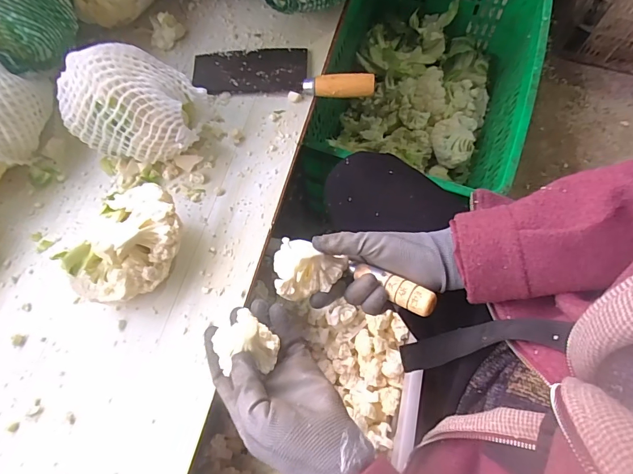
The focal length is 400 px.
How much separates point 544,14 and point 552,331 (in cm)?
67.9

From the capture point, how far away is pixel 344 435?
0.291 metres

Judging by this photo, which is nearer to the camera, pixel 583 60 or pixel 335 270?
pixel 335 270

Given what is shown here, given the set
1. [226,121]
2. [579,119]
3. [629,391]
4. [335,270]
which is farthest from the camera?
[579,119]

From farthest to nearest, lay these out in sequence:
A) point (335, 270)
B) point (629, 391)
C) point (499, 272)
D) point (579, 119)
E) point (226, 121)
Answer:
point (579, 119) → point (226, 121) → point (335, 270) → point (499, 272) → point (629, 391)

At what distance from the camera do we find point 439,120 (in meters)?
0.915

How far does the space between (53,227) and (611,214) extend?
607 millimetres

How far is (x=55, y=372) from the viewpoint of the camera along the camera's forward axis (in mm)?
453

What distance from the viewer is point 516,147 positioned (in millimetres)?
633

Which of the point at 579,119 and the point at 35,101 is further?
the point at 579,119

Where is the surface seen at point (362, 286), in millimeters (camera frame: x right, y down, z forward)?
(46, 49, 403)

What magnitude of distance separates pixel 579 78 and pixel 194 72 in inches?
38.76

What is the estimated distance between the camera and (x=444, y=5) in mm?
962

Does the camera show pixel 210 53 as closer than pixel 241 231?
No

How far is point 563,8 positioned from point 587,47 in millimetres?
177

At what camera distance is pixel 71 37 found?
21.28 inches

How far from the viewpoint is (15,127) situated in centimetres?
48.8

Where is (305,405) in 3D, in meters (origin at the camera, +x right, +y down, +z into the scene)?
(-0.009, 0.131, 0.313)

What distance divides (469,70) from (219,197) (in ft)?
2.382

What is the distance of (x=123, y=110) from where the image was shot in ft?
1.509

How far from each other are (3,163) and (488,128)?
87.5 centimetres

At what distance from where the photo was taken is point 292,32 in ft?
2.076

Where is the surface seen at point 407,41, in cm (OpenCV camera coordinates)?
(21.6, -46.5, 95.7)
